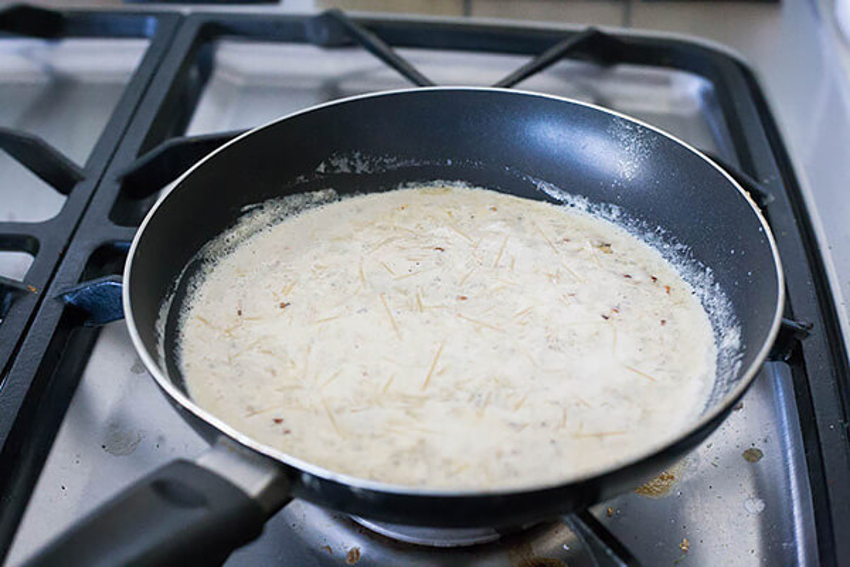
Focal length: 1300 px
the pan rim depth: 49 cm
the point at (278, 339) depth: 65 cm
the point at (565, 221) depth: 73 cm
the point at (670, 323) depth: 66 cm
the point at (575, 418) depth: 59 cm
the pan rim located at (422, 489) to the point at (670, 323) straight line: 21 cm
